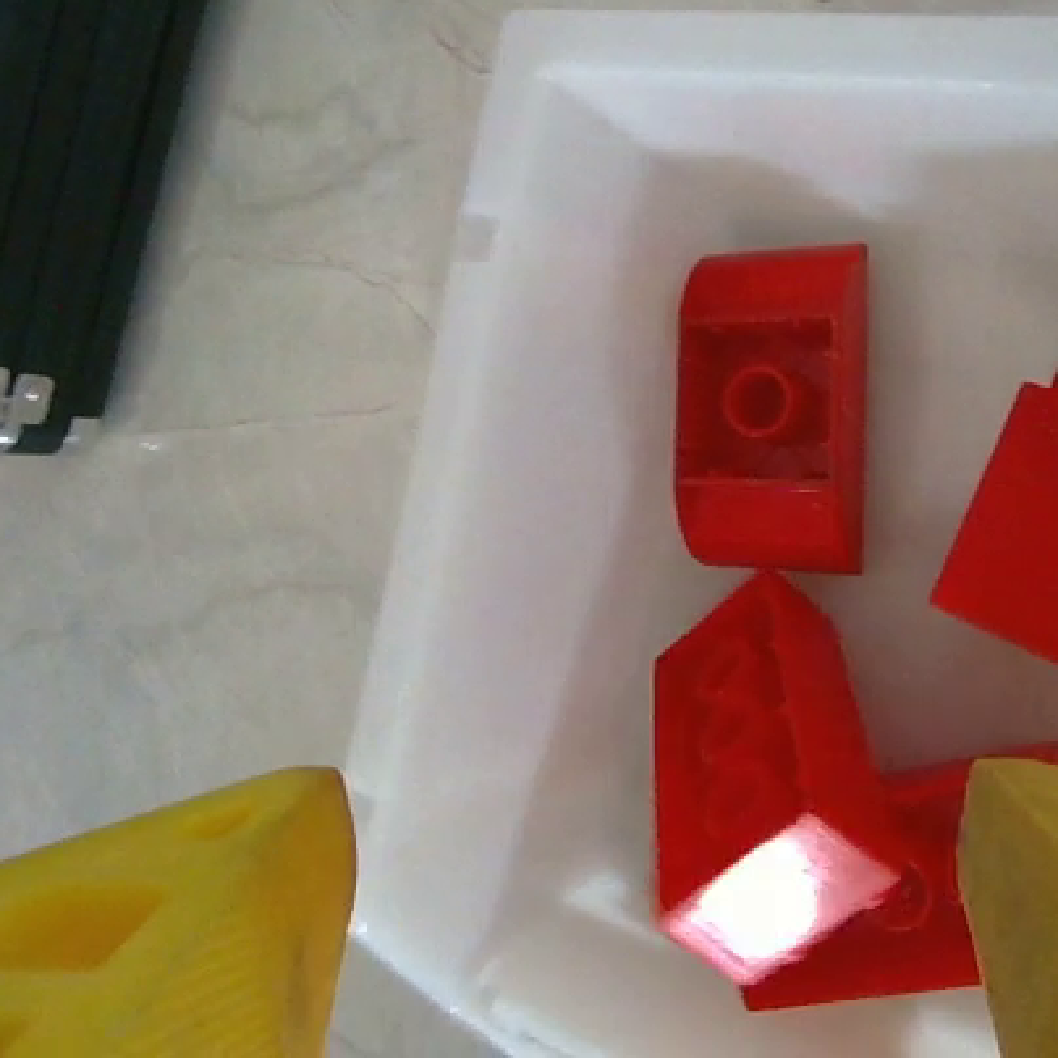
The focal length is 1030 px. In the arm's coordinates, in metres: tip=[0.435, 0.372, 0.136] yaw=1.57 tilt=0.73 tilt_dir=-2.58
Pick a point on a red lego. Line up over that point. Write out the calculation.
Red lego: pixel (768, 443)
Where the gripper would land: (911, 690)
Offset right in the picture ≈ -0.019 m
Offset up in the picture ≈ 0.046 m
Picture right, in the arm's axes = (cos(yaw), sin(yaw)) = (cos(1.57), sin(1.57)) = (0.001, 1.000)
Picture up, in the arm's axes = (-sin(yaw), cos(yaw)) = (-1.000, 0.001)
Move = offset right · picture right + offset up · picture up = -0.019 · (0.001, 1.000) + 0.046 · (-1.000, 0.001) = (-0.046, -0.019) m
Target = tip + move = (0.435, 0.372) + (-0.046, -0.019) = (0.389, 0.353) m
Distance to move = √((-0.046)² + (-0.019)²) = 0.050 m
Lined up already (within 0.02 m)? 0.050 ≥ 0.02, so no
